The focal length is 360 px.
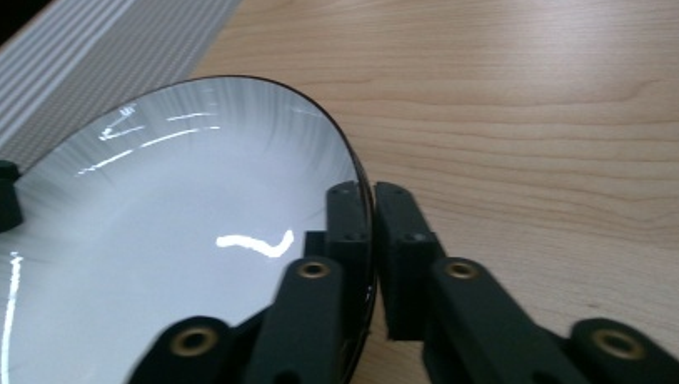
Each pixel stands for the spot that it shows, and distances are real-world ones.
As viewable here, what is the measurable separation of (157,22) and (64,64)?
101mm

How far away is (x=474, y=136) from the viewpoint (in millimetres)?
176

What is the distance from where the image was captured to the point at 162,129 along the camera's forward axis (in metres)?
0.18

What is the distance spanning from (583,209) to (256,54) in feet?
0.75

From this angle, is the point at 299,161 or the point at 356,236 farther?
the point at 299,161

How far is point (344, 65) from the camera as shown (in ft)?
0.76

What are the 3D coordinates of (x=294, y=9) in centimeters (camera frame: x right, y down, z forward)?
(-3.6, -14.5, 28.6)

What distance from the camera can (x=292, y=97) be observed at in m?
0.16

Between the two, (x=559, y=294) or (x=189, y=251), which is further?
(x=189, y=251)

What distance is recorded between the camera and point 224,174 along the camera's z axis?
179mm

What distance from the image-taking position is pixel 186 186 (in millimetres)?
182

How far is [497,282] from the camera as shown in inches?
2.59

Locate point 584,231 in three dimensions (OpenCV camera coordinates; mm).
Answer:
(94, 15, 139)

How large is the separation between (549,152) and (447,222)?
0.184ft

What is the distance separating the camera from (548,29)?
201 millimetres

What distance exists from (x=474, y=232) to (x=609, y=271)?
4.7cm

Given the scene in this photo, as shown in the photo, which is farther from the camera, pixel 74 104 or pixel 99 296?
pixel 74 104

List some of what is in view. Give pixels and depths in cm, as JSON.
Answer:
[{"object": "plate", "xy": [167, 207], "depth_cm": 18.0}]
